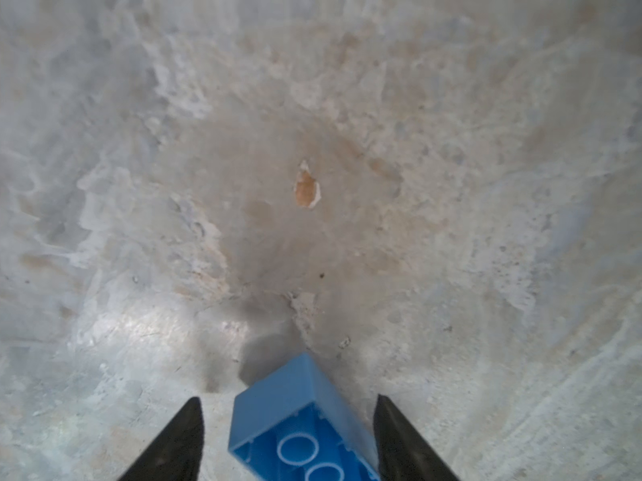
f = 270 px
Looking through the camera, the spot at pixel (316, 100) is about 3.1 in away.
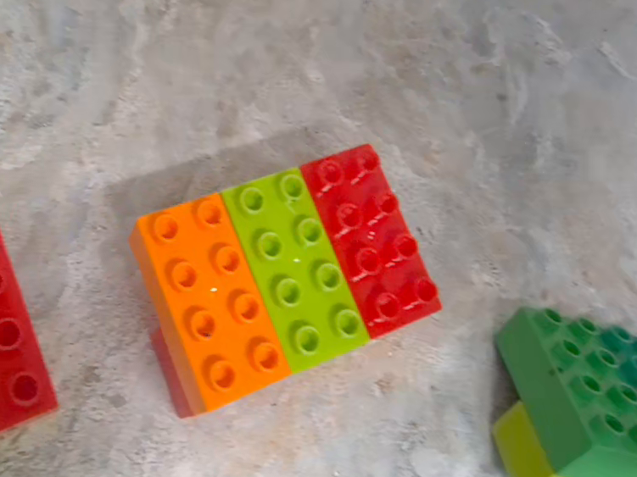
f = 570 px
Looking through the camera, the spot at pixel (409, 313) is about 8.3 in away.
